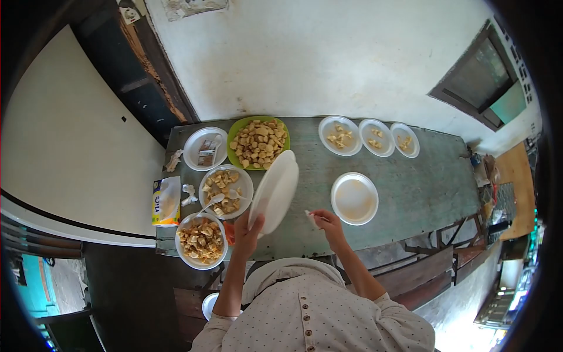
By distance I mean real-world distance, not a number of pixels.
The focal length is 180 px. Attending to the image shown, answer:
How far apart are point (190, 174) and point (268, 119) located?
1.313 feet

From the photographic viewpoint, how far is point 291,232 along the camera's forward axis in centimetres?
62.0

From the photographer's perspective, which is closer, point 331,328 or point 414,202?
point 331,328

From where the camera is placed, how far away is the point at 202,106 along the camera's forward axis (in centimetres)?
66.5

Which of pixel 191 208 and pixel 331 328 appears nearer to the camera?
pixel 331 328

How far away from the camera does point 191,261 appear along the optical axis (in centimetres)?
56.0

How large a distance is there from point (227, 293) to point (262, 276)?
0.421ft

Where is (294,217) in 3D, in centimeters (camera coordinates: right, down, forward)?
(7.2, 12.8, 63.4)

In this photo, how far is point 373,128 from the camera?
75.9 centimetres

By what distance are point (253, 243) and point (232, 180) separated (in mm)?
386

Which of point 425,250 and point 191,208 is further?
point 425,250

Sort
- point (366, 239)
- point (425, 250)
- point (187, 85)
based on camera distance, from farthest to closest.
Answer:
point (425, 250) → point (366, 239) → point (187, 85)

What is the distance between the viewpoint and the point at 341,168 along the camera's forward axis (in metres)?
0.705

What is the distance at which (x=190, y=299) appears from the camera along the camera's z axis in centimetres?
70.6

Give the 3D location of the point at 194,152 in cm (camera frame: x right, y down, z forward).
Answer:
(-33.8, -12.3, 70.7)

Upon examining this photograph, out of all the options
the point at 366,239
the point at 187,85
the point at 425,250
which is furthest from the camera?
the point at 425,250

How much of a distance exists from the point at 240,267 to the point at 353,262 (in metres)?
0.258

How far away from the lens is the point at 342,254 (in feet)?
1.247

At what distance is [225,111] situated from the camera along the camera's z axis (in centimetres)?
70.6

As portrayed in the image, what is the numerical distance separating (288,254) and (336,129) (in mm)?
557

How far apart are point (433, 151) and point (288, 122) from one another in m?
0.869

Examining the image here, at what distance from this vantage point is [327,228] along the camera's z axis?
1.327ft

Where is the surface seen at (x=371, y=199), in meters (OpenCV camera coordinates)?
(0.386, 0.073, 0.642)
